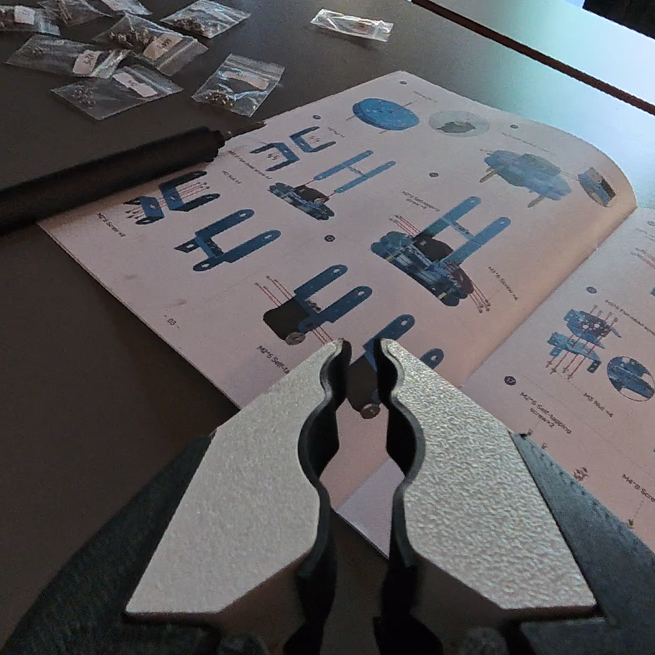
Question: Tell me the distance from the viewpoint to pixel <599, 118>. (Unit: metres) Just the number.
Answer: 0.374

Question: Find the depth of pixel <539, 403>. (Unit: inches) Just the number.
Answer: 7.6

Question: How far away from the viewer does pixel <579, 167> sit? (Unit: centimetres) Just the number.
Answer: 29.4

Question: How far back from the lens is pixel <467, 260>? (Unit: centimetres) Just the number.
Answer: 23.5

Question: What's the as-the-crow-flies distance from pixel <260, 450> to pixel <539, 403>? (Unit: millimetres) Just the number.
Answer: 147

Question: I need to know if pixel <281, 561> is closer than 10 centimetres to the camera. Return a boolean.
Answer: True

